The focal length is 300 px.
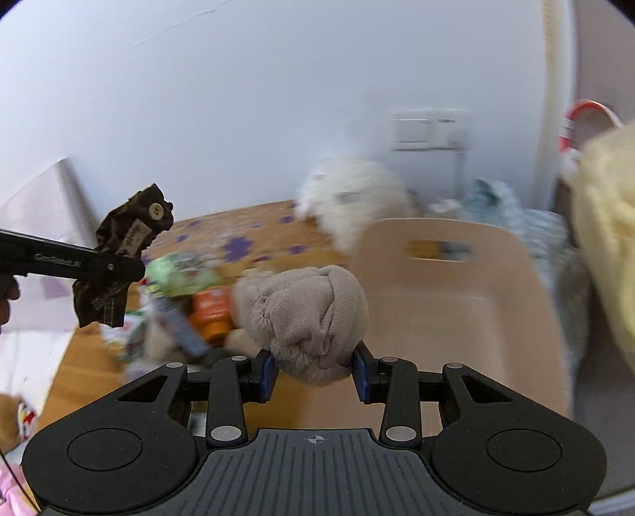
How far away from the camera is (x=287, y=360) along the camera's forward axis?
0.379 feet

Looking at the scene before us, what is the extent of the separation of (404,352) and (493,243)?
17.2cm

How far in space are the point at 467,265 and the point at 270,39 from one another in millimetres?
510

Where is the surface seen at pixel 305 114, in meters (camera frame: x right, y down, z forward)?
(-0.021, -0.324, 0.520)

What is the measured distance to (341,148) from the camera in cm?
57.0

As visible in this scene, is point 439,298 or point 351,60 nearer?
point 439,298

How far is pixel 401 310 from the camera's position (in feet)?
1.25

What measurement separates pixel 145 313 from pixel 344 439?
43.4 centimetres

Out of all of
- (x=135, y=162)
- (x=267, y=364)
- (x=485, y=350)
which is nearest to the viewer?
(x=267, y=364)

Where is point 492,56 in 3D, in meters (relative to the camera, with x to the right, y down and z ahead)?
(0.356, -0.449, 0.389)

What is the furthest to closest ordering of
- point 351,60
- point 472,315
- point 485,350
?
1. point 351,60
2. point 472,315
3. point 485,350

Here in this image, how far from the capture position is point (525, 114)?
18.30 inches

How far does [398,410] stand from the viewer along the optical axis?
0.219 ft

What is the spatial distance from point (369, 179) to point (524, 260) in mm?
242

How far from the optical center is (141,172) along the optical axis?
593 millimetres

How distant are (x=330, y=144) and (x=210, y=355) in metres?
0.46

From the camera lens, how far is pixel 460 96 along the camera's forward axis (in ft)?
1.53

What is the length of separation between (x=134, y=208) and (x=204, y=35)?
43.7cm

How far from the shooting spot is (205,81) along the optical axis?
461 millimetres

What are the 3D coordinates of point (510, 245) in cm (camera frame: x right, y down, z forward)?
(22.7, -3.8, 29.1)

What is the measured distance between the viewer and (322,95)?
491 millimetres

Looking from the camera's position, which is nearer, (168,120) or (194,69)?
(194,69)

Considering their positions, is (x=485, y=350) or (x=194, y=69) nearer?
(x=485, y=350)
